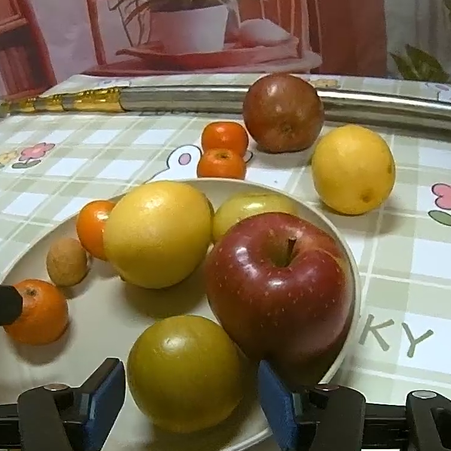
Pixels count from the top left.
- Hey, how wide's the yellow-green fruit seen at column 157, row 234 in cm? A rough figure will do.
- 6 cm
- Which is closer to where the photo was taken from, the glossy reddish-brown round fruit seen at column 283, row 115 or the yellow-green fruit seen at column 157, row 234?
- the yellow-green fruit
